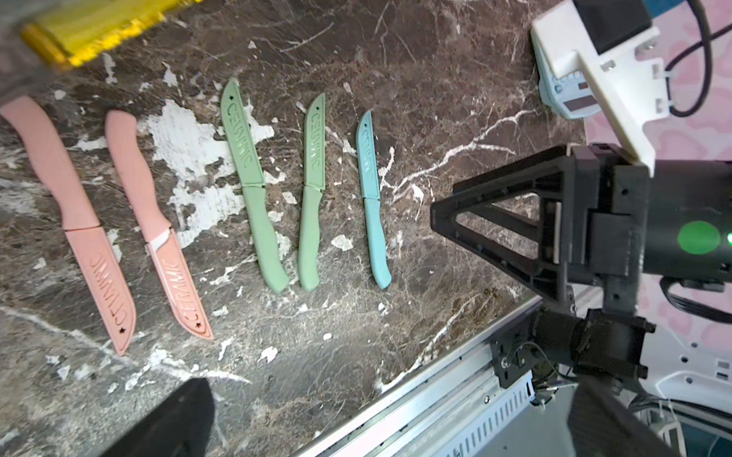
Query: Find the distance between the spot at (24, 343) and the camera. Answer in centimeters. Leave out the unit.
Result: 25.0
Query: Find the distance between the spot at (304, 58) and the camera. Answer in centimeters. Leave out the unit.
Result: 33.4
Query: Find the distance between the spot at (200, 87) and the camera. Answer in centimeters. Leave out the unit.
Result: 29.0
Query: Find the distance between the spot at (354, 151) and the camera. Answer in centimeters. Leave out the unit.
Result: 36.7
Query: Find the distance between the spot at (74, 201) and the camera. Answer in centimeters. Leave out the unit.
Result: 25.2
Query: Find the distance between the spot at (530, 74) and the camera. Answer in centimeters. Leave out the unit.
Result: 52.1
